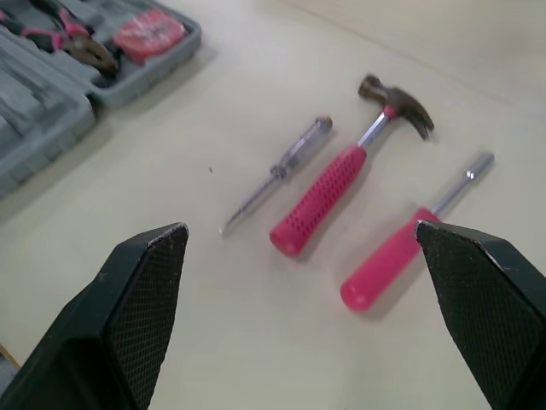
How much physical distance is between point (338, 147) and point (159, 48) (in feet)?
0.582

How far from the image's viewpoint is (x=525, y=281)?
0.063 meters

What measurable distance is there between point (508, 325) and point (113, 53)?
1.135ft

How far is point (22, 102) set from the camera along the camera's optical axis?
0.267m

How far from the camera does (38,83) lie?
0.915ft

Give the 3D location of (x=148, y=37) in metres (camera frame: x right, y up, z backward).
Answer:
(-0.114, 0.151, -0.295)

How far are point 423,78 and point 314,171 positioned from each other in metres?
0.144

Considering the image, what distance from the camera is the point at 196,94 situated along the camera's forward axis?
283 millimetres

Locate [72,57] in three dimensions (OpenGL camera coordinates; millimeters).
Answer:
(-183, 134, -296)

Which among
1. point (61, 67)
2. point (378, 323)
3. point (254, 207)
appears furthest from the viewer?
point (61, 67)

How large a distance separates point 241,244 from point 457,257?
156 mm

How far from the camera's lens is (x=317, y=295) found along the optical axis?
8.04 inches

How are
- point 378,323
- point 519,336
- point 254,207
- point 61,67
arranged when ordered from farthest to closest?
point 61,67 → point 254,207 → point 378,323 → point 519,336

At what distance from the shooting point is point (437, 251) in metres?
0.092

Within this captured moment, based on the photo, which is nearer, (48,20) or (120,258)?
(120,258)

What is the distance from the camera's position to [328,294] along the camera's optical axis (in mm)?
204

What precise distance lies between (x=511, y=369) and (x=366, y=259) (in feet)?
0.503

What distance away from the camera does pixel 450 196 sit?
9.22 inches

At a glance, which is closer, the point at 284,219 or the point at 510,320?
the point at 510,320

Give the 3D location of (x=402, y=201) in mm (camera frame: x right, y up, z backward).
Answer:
(90, 4, -235)

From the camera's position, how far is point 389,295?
20.1 centimetres

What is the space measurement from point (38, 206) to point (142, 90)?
12.1cm

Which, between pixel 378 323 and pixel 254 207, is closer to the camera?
pixel 378 323
